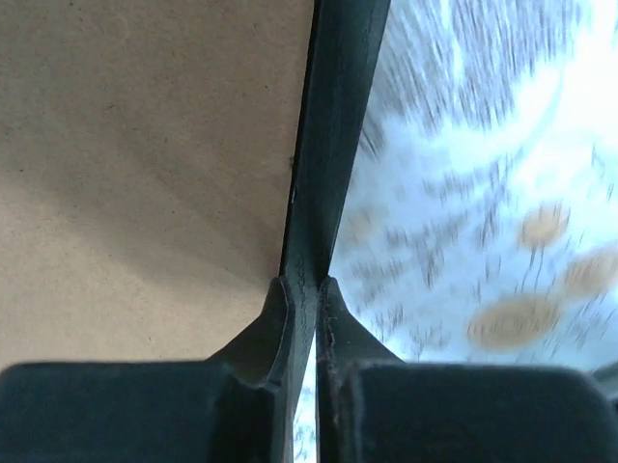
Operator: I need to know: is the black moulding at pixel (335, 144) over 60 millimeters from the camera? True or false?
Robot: true
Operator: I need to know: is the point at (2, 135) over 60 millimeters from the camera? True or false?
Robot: true
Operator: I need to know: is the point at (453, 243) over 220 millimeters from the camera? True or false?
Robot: false
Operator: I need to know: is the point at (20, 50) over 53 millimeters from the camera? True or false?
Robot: true
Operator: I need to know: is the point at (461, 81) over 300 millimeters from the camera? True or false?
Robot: false
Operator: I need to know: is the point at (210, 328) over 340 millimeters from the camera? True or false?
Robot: false
